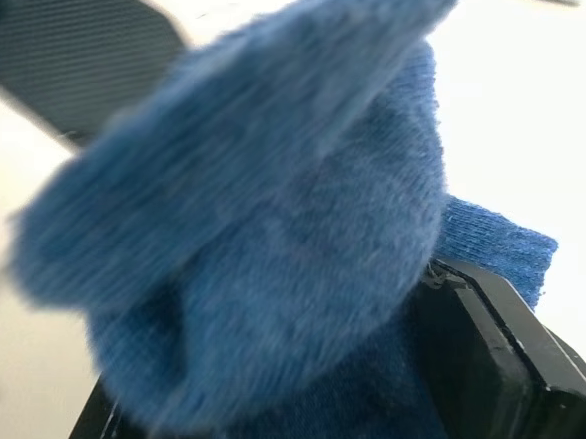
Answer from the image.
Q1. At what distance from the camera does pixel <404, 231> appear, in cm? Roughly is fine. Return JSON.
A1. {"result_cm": 6}

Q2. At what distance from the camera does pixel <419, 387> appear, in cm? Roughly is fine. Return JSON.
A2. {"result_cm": 8}

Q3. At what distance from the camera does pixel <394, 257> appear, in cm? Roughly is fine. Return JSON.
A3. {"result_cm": 6}

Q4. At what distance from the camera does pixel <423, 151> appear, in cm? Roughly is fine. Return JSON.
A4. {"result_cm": 7}

